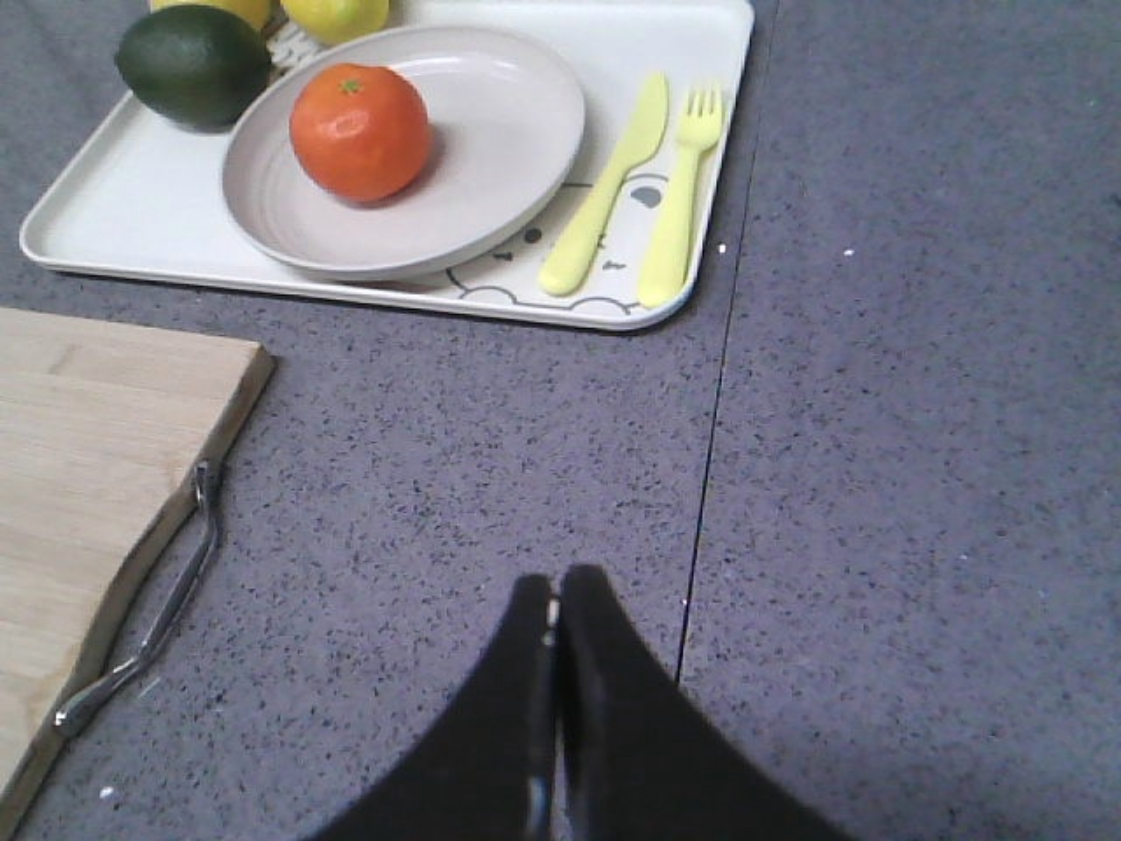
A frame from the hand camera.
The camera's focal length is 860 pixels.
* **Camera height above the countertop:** 30.8 centimeters
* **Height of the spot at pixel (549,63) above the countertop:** 2.4 centimeters
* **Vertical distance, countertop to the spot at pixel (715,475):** 0.0 centimeters
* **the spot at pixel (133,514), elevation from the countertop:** 1.6 centimeters
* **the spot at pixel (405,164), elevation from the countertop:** 2.9 centimeters
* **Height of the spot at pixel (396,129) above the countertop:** 4.8 centimeters
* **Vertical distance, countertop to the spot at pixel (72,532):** 1.6 centimeters
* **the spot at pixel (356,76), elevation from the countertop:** 6.5 centimeters
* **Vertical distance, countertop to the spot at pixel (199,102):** 3.0 centimeters
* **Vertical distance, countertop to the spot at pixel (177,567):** 0.0 centimeters
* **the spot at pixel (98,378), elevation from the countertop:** 1.6 centimeters
